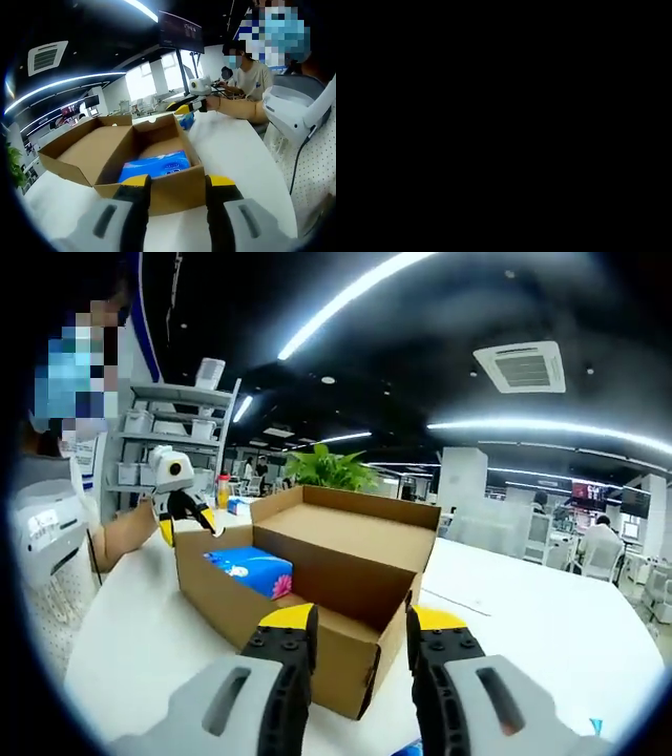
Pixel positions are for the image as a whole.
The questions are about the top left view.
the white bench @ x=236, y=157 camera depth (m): 0.23
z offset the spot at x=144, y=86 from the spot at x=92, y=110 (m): 2.01
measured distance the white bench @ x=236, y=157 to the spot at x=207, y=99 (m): 0.24
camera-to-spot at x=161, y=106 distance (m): 3.35
